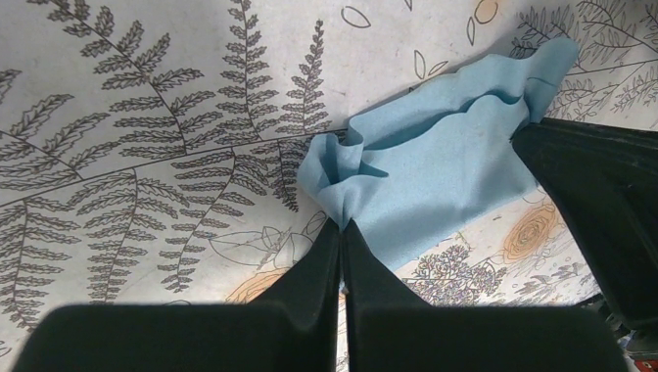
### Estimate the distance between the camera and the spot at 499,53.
0.140 m.

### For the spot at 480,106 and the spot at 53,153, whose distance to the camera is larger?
The spot at 480,106.

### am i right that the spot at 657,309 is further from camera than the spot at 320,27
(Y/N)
Y.

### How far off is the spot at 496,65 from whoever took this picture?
0.140 m.

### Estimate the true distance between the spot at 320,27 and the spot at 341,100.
0.023 m.

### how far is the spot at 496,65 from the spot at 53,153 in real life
0.132 m.

